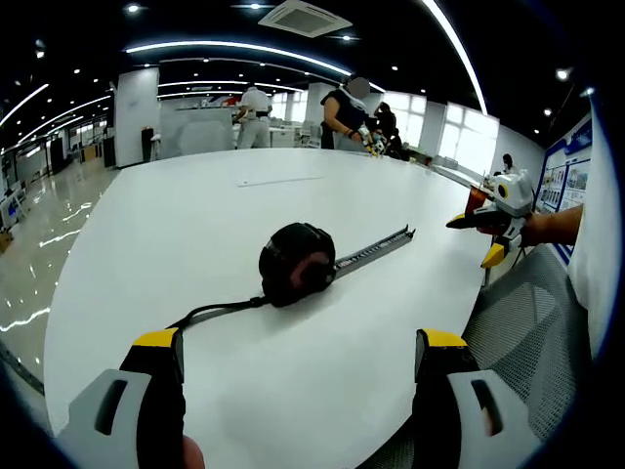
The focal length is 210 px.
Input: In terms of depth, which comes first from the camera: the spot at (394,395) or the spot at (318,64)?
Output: spot at (394,395)
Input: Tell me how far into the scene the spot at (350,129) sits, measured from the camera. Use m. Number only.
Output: 1.39
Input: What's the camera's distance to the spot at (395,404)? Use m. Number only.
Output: 0.14
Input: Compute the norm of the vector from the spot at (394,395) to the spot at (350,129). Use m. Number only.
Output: 1.60
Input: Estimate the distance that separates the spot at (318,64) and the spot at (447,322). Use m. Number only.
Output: 5.92
